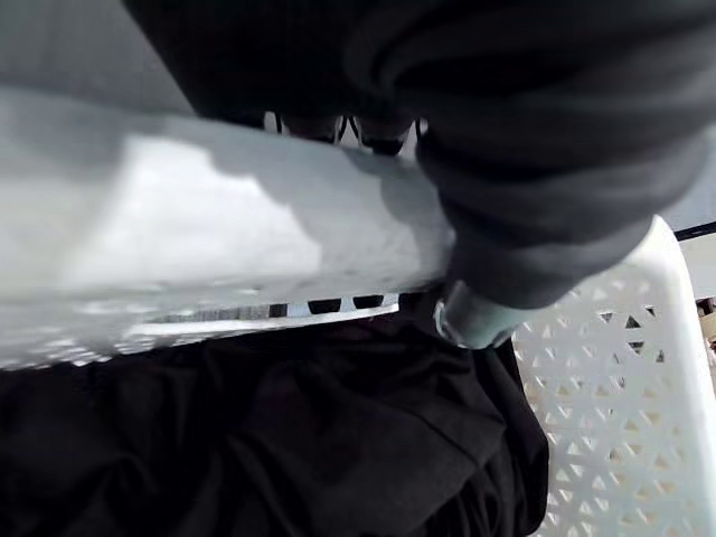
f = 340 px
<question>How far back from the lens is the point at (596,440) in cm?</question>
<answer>approximately 17.0 cm</answer>
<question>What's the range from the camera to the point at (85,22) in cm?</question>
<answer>approximately 20.2 cm</answer>
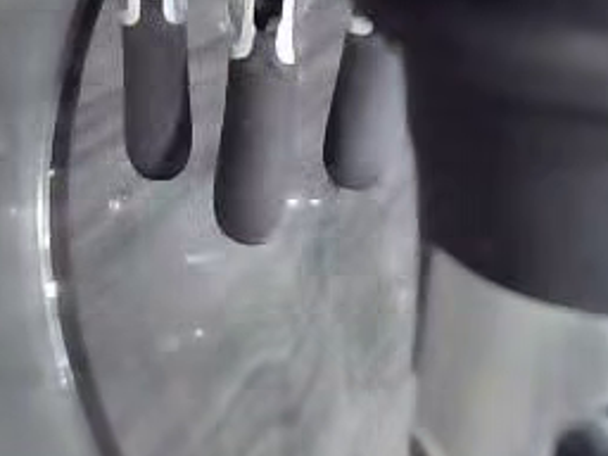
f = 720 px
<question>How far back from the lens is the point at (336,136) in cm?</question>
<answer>approximately 17.4 cm</answer>
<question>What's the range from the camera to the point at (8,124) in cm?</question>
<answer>approximately 20.1 cm</answer>
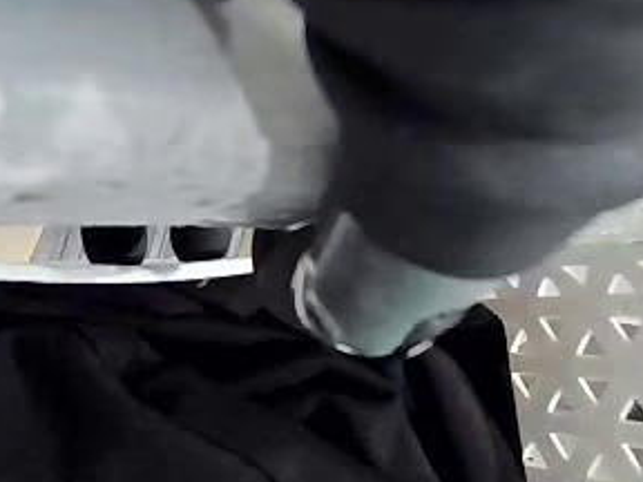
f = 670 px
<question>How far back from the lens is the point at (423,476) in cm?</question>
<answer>approximately 16.1 cm</answer>
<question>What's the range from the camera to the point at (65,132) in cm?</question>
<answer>approximately 6.6 cm</answer>
